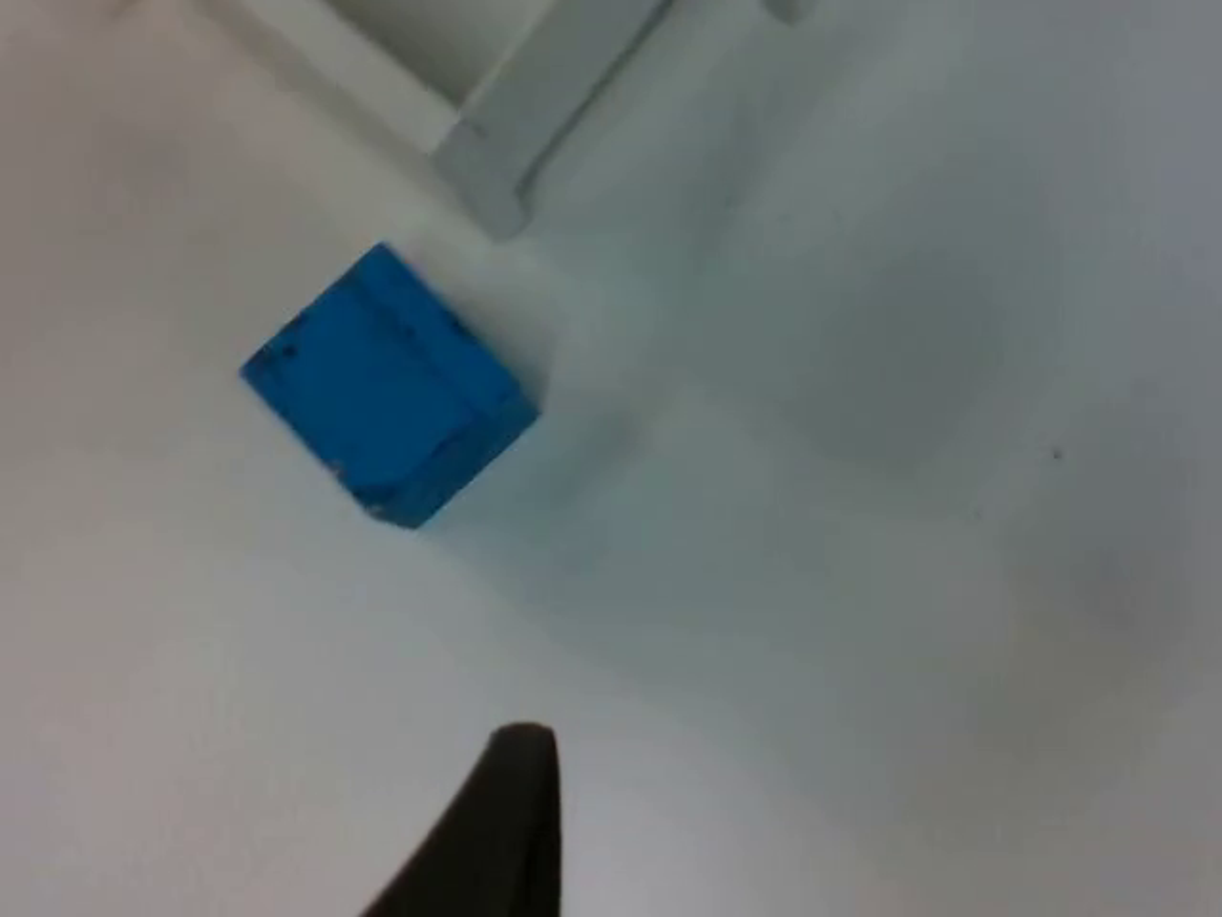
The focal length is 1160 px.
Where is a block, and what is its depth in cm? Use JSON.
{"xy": [379, 381], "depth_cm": 28.3}
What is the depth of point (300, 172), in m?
0.344
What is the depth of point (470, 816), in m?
0.094
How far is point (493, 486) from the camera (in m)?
0.329
